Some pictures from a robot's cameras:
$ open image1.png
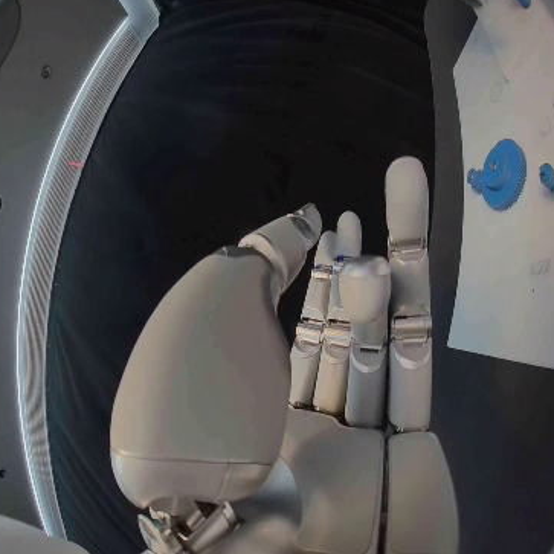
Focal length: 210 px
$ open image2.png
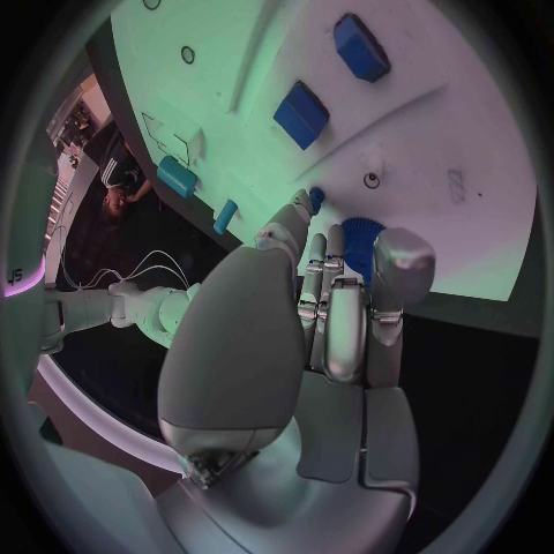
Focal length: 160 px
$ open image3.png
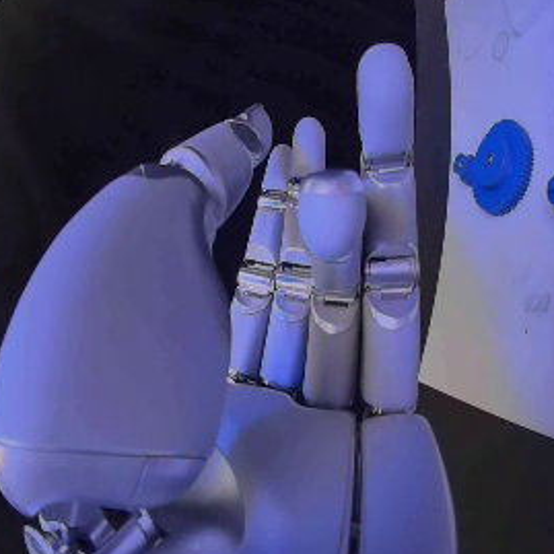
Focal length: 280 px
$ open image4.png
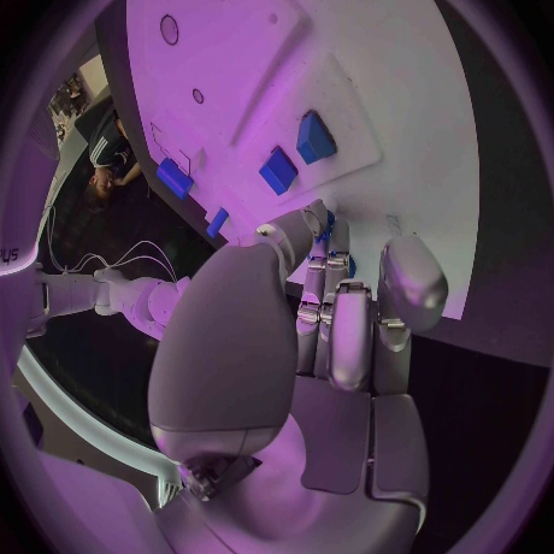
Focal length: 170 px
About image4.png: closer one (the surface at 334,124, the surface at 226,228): surface at 334,124
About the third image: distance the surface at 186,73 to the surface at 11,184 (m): 0.592
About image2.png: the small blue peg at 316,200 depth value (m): 0.117
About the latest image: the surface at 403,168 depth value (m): 0.066
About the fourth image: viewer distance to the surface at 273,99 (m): 0.080
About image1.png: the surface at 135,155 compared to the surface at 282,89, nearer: surface at 282,89
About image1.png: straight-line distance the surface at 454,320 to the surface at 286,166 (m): 0.517
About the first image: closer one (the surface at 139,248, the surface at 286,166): surface at 286,166
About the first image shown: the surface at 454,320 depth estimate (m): 0.235
